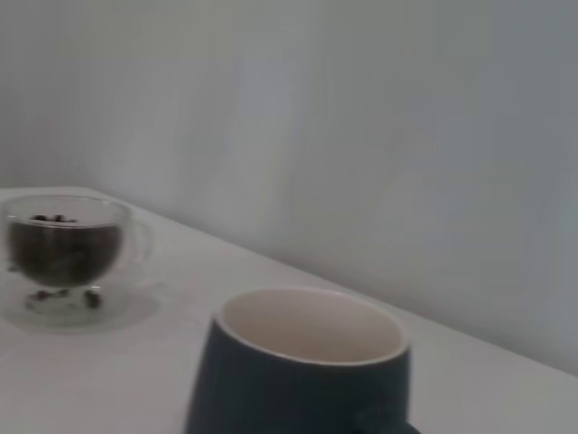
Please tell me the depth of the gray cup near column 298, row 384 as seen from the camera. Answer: around 22.8 cm
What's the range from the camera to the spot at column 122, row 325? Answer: around 39.6 cm
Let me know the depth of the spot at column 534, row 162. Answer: around 42.1 cm
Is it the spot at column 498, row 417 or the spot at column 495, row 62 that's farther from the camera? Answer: the spot at column 495, row 62
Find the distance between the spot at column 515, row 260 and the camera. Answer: around 44.3 cm
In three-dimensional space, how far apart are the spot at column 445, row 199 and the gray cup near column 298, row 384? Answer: around 28.7 cm
